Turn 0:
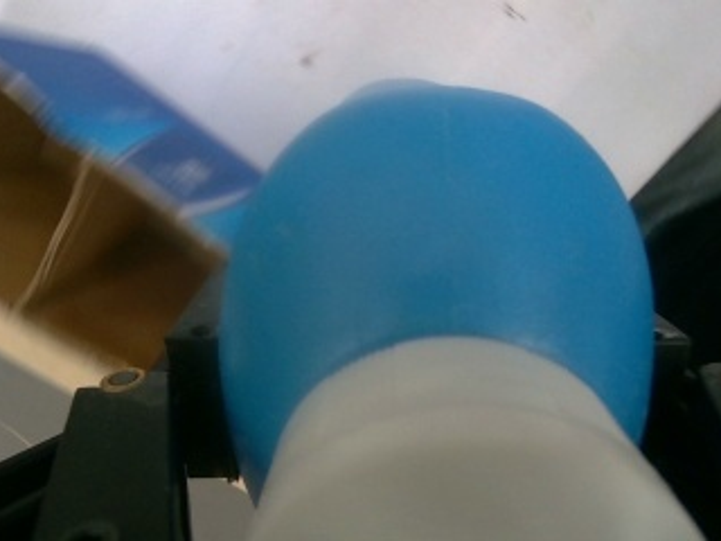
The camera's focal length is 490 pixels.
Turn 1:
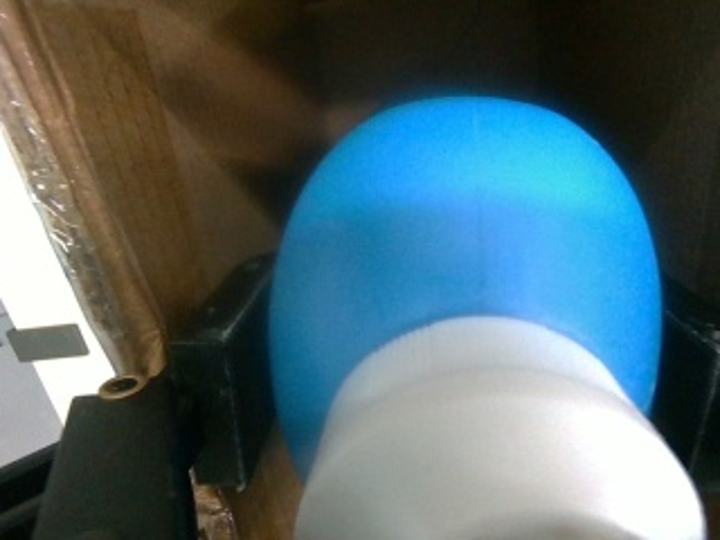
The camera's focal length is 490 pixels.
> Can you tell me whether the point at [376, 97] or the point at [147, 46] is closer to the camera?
point at [147, 46]
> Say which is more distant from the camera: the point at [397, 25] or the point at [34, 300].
point at [34, 300]
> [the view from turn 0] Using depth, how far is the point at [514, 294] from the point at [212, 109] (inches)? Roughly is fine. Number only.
13
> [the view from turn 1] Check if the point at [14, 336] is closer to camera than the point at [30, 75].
nope
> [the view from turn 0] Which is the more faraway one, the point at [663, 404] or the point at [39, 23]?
point at [39, 23]
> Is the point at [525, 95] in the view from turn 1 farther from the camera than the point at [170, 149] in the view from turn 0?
nope
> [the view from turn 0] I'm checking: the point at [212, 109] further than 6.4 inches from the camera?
yep
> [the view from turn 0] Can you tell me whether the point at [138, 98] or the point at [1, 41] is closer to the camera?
point at [1, 41]
